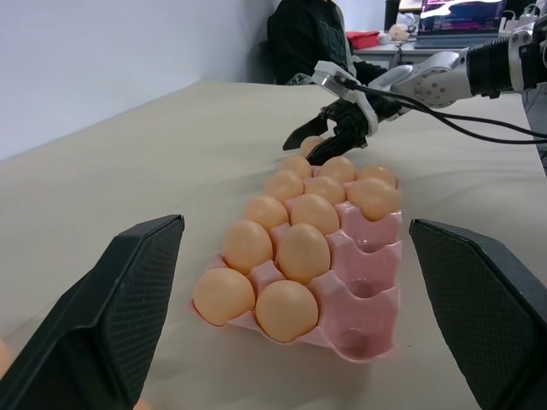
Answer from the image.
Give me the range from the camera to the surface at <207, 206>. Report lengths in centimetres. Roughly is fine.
38 cm or so.
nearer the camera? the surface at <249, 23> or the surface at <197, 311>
The nearer one is the surface at <197, 311>.
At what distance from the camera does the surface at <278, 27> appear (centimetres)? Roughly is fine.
The surface at <278, 27> sits about 104 cm away.
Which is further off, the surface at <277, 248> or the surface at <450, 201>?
The surface at <450, 201> is farther.
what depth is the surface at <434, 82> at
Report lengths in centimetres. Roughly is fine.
Roughly 38 cm from the viewpoint.
